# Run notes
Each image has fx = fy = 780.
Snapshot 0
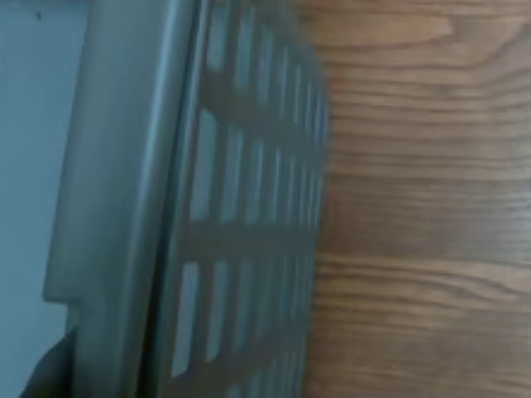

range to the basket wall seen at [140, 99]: 4.6 inches
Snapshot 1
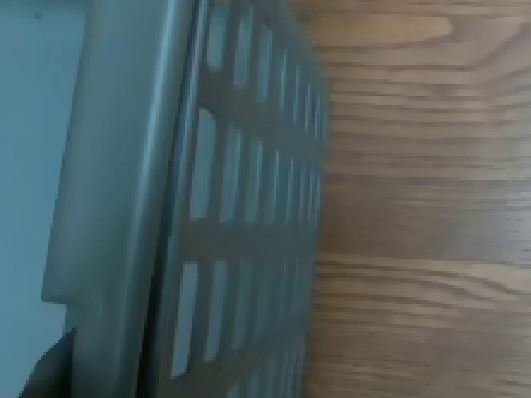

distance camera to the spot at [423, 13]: 15.1 inches
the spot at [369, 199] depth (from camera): 15.2 inches
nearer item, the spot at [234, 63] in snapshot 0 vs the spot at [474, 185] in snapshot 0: the spot at [234, 63] in snapshot 0
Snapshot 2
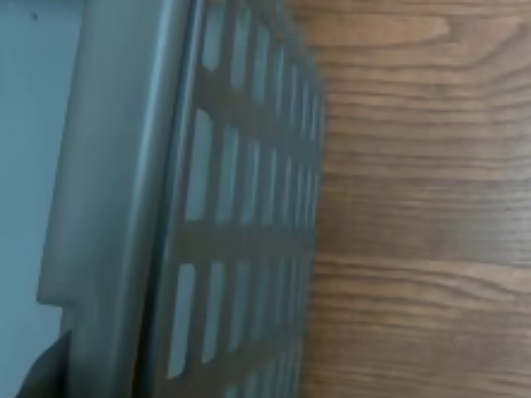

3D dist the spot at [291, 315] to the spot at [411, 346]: 3.2 inches
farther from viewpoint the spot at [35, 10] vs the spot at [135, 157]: the spot at [35, 10]
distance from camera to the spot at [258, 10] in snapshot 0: 9.0 inches
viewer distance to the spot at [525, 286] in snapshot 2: 14.1 inches
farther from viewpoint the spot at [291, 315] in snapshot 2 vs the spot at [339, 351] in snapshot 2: the spot at [339, 351] in snapshot 2
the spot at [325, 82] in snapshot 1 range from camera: 15.1 inches
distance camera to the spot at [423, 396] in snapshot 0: 14.8 inches
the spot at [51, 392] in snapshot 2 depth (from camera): 4.7 inches
